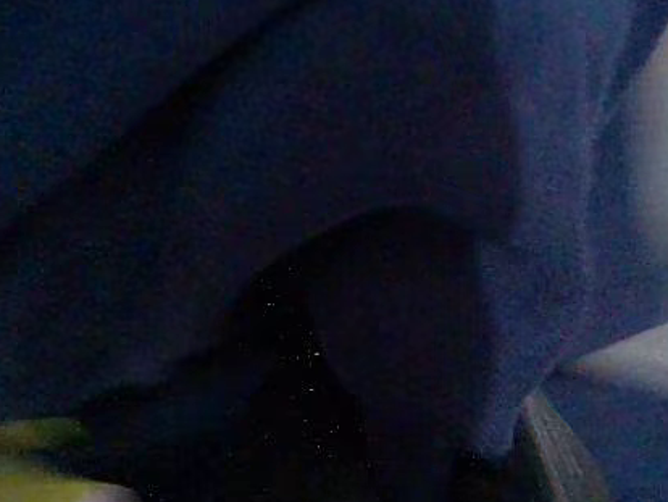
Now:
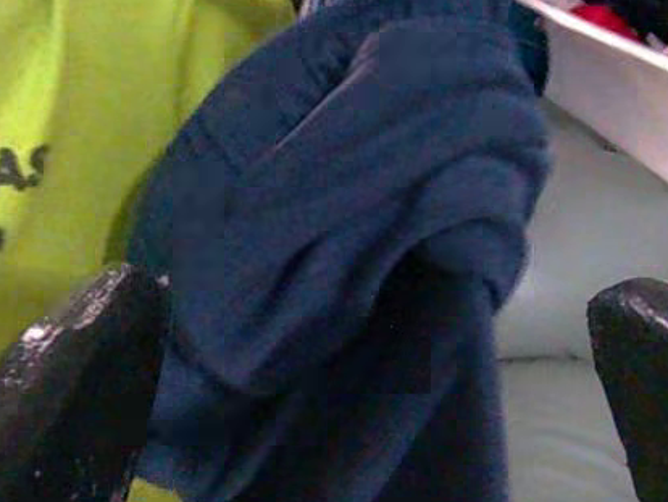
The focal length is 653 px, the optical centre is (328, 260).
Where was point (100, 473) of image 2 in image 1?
on the gripper
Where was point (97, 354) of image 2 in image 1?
on the gripper
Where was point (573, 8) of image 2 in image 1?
out of view
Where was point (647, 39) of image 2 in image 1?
out of view
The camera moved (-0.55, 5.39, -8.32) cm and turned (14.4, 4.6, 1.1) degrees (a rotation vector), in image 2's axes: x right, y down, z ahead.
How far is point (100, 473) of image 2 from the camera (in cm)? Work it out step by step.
Match in image 1: it moves with the camera, so can't triangulate
Depth by eye ≈ 7.7 cm
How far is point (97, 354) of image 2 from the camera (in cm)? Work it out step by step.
Match in image 1: it moves with the camera, so can't triangulate
Depth by eye ≈ 7.4 cm
